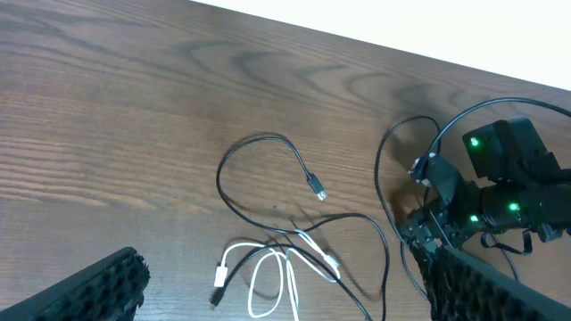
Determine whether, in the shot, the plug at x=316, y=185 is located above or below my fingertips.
The plug at x=316, y=185 appears above the fingertips in the shot.
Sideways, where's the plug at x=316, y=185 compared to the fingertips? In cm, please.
Just about 4.6 cm to the right.
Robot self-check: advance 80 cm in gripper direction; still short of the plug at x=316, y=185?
no
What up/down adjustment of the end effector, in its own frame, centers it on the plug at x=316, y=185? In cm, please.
Shift 17.1 cm down.
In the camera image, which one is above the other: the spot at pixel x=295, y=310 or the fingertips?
In the camera image, the fingertips are above the spot at pixel x=295, y=310.
